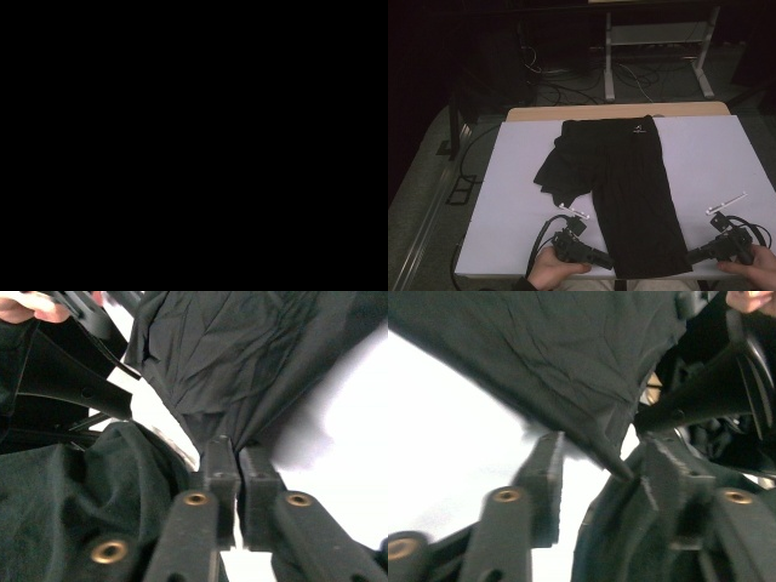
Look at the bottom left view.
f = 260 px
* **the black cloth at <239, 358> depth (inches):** 5
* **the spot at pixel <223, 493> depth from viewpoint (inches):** 3
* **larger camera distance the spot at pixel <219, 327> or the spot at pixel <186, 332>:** spot at pixel <186, 332>
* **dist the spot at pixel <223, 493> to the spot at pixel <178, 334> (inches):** 5
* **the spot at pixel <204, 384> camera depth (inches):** 6
